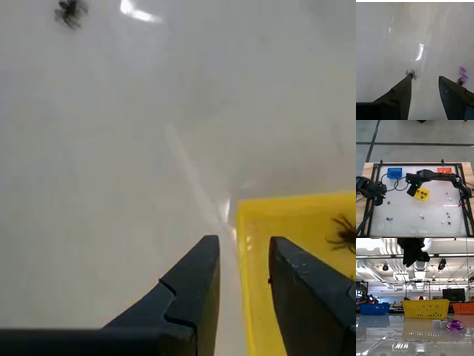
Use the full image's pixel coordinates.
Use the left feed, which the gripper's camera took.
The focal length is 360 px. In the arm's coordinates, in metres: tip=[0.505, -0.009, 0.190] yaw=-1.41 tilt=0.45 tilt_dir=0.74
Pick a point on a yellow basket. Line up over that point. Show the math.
Yellow basket: at (331, 247)
Spot straight below the gripper: (289, 222)
Gap right in the image ≈ 0.031 m
Gap up in the image ≈ -0.019 m
Image right, in the arm's axes = (cos(yaw), sin(yaw)) = (cos(-1.41), sin(-1.41)) = (0.160, -0.987)
Image up, in the arm's axes = (-sin(yaw), cos(yaw)) = (0.987, 0.160)
Move = gap right · image right + gap up · image up = 0.031 · (0.160, -0.987) + (-0.019) · (0.987, 0.160) = (-0.014, -0.034) m
Target = tip + move = (0.505, -0.009) + (-0.014, -0.034) = (0.491, -0.043) m
Distance to move = √((-0.014)² + (-0.034)²) = 0.037 m
Already lined up (within 0.02 m)? 0.037 ≥ 0.02, so no
